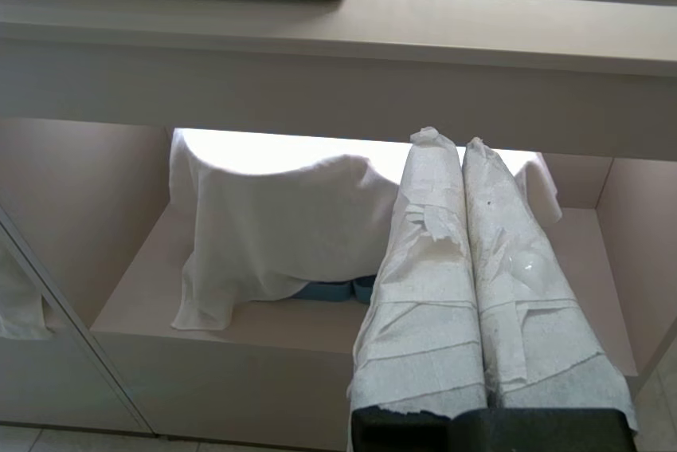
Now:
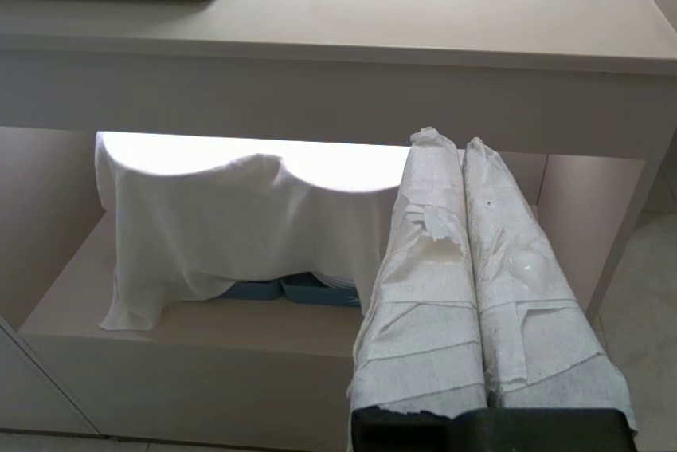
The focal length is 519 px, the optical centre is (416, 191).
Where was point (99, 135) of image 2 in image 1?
[179, 132]
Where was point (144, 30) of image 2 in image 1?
[284, 30]
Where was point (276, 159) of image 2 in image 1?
[363, 161]
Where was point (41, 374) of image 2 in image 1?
[105, 372]
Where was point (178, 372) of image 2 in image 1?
[245, 372]
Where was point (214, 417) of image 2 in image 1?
[273, 418]
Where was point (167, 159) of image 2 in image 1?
[252, 159]
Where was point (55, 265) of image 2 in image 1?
[121, 263]
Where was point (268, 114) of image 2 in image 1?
[394, 116]
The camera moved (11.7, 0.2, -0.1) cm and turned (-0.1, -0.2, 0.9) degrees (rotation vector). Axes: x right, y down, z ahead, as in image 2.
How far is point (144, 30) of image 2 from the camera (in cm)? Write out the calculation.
In image 1: (284, 30)
Lens distortion: small
With the camera's turn undone = (284, 30) rotated by (0.1, 0.2, -0.9) degrees = (283, 31)
Shift in x = 283 − 144 = 139 px
Pixels from centre = 283 − 416 = -133 px
Depth = (focal length × move right − pixels from centre × move ahead) ÷ shift = (519 × 11.7 − (-133) × (-0.1)) ÷ 139 = (6072.3 − 13.3) ÷ 139 = 6059 ÷ 139 = 43.6 cm
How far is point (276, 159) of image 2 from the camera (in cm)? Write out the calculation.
In image 1: (363, 161)
Lens distortion: small
With the camera's turn undone = (363, 161) rotated by (0.1, 0.2, -0.9) degrees = (364, 161)
Shift in x = 364 − 276 = 88 px
Pixels from centre = 364 − 416 = -52 px
Depth = (focal length × move right − pixels from centre × move ahead) ÷ shift = (519 × 11.7 − (-52) × (-0.1)) ÷ 88 = (6072.3 − 5.2) ÷ 88 = 6067.1 ÷ 88 = 68.9 cm
